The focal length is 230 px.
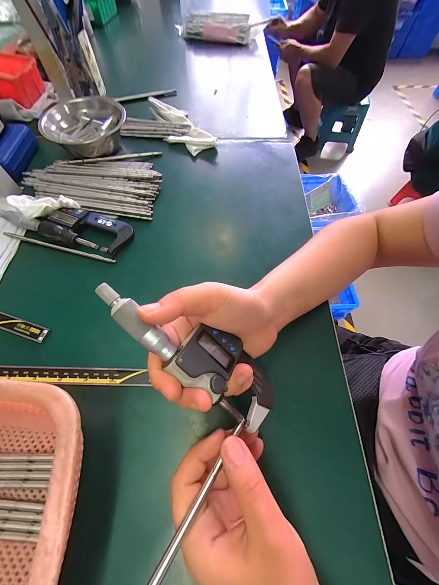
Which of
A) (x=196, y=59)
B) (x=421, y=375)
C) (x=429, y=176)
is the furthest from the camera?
(x=429, y=176)

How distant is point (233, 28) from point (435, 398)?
851 millimetres

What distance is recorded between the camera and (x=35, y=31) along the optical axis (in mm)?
372

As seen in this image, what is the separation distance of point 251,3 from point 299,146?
1.035m

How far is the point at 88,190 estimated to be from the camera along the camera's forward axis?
0.329m

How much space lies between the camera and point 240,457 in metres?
0.146

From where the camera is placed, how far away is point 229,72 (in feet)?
2.135

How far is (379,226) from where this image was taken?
0.868 ft

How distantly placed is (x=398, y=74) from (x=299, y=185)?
2.607m

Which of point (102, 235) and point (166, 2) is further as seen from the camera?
point (166, 2)

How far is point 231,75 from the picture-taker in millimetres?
665

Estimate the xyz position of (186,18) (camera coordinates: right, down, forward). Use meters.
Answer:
(-0.082, -0.681, 0.574)

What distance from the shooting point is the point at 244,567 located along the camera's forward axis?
0.413ft

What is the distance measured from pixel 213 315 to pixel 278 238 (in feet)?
0.655

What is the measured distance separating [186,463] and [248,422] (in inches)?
2.00

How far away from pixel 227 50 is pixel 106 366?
2.667 ft

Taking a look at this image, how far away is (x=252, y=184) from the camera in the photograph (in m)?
0.371

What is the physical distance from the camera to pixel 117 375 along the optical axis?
9.10 inches

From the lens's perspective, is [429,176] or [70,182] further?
[429,176]

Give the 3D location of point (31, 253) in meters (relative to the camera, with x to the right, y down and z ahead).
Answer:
(-0.247, -0.052, 0.303)

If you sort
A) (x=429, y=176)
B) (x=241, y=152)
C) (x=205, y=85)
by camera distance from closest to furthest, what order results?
(x=241, y=152) → (x=205, y=85) → (x=429, y=176)

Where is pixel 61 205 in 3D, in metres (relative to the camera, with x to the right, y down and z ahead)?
(-0.211, -0.115, 0.308)

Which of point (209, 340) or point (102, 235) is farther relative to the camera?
point (102, 235)
